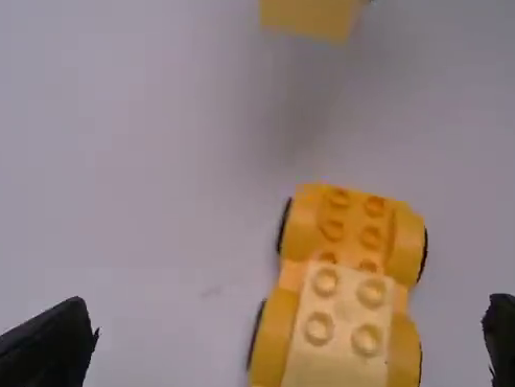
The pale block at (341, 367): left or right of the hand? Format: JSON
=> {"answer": "right"}
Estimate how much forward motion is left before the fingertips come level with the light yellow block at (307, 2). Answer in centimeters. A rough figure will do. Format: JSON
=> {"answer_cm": 7}
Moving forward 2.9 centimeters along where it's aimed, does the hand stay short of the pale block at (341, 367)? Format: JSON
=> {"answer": false}
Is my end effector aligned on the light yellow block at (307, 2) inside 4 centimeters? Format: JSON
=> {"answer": false}
